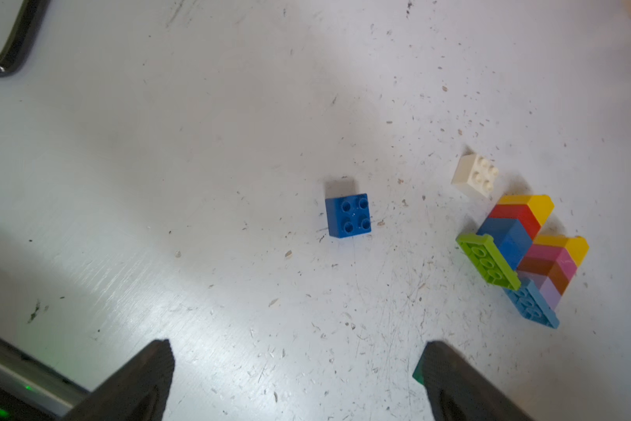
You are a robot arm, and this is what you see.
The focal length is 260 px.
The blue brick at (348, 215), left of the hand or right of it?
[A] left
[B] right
[B] right
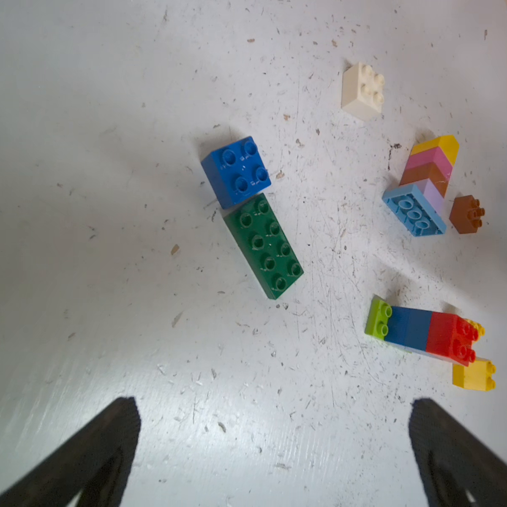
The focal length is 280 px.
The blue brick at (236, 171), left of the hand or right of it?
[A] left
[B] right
[A] left
